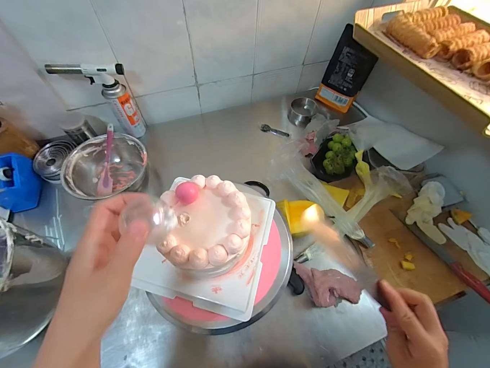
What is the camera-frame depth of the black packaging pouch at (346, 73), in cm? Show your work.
Edge pixels: (353, 26), (316, 99)
Physical size across the line of sight ≈ 28.5 cm
Size in pixels = √((353 - 316)² + (99 - 26)²) = 82 px
Focal length ≈ 220 px
Depth = focal length × physical size / size in pixels = 220 × 28.5 / 82 = 76.5 cm
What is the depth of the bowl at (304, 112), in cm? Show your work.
Edge pixels: (302, 97), (302, 128)
Physical size across the line of sight ≈ 11.9 cm
Size in pixels = 128 - 97 = 31 px
Depth = focal length × physical size / size in pixels = 220 × 11.9 / 31 = 84.5 cm
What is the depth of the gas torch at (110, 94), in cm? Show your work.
Edge pixels: (44, 64), (141, 137)
Physical size across the line of sight ≈ 35.8 cm
Size in pixels = √((141 - 44)² + (137 - 64)²) = 121 px
Depth = focal length × physical size / size in pixels = 220 × 35.8 / 121 = 65.1 cm
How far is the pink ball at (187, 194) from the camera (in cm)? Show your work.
Edge pixels: (175, 193), (199, 193)
Physical size across the line of sight ≈ 4.0 cm
Size in pixels = 199 - 175 = 24 px
Depth = focal length × physical size / size in pixels = 220 × 4.0 / 24 = 36.7 cm
